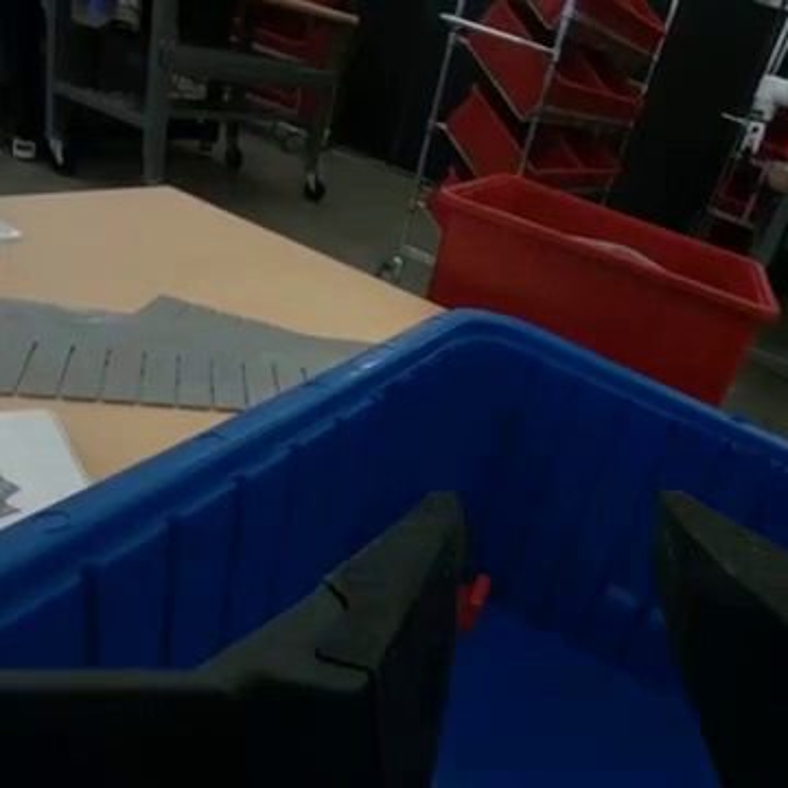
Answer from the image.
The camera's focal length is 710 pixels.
The gripper is lined up with the blue bin at column 132, row 578 once it moves 124 millimeters left and 72 millimeters down.
Ignoring sideways offset, the blue bin at column 132, row 578 is ahead of the fingertips along the gripper's pointing direction by 91 millimeters.
